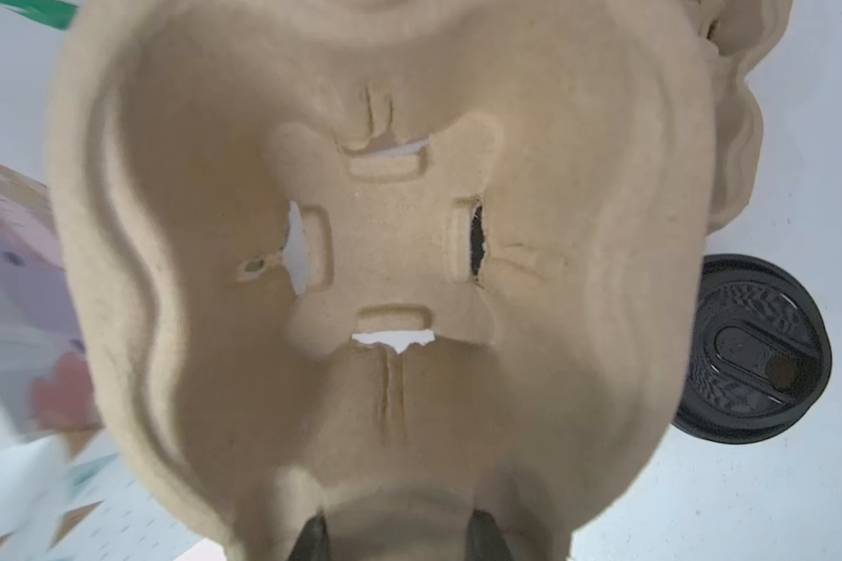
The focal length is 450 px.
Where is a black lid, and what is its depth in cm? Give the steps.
Pixel: (762, 353)
Opposite edges: (743, 443), (776, 266)
Apparent size = sqrt((776 - 743)**2 + (443 - 266)**2) = 180 px
Physical size ~ 8.5 cm
Depth = focal length * physical size / apparent size = 450 * 8.5 / 180 = 21.2 cm
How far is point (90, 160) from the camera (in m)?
0.065
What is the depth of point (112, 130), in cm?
6.5
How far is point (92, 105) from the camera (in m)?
0.063
